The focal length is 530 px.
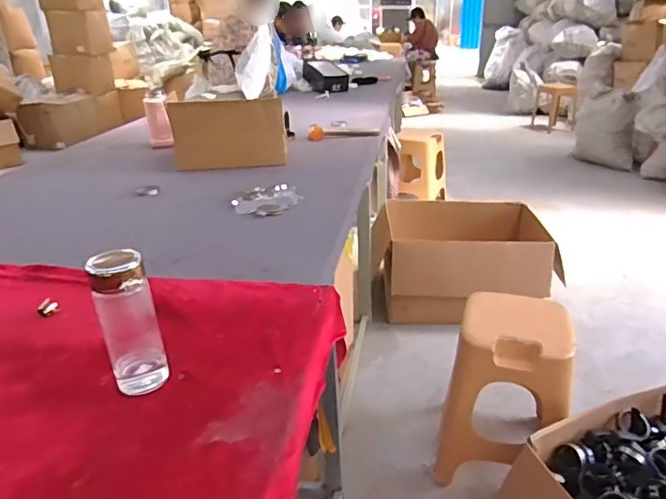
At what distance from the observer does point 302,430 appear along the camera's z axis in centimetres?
75.5

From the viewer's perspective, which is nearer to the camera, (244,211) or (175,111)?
(244,211)

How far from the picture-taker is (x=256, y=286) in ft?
3.323

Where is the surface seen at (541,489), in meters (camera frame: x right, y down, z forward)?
(0.418, 0.483, 1.028)

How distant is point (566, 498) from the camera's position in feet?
3.220

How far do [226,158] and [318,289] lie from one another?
99.7 cm

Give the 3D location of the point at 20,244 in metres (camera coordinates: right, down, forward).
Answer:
(-0.863, -0.014, 1.527)

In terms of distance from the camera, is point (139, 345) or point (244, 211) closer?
point (139, 345)

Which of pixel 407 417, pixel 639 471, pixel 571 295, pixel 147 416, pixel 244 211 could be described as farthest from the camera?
pixel 571 295

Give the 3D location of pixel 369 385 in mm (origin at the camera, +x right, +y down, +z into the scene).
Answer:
(132, 485, 1875)

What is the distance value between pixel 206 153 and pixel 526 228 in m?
1.444

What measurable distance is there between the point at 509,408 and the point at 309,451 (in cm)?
84.6

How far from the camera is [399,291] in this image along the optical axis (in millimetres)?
2186

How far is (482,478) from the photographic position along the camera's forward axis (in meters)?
1.490

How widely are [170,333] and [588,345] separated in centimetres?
185.4

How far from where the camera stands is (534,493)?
1.038 meters

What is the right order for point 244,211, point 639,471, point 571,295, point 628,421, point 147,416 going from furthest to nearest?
1. point 571,295
2. point 244,211
3. point 628,421
4. point 639,471
5. point 147,416

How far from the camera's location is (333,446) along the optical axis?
1198mm

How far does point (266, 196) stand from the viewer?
1548 mm

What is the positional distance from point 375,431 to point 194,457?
1.085m

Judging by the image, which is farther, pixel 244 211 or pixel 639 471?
pixel 244 211

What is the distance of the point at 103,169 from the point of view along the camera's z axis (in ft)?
5.955

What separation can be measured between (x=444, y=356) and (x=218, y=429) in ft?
5.126
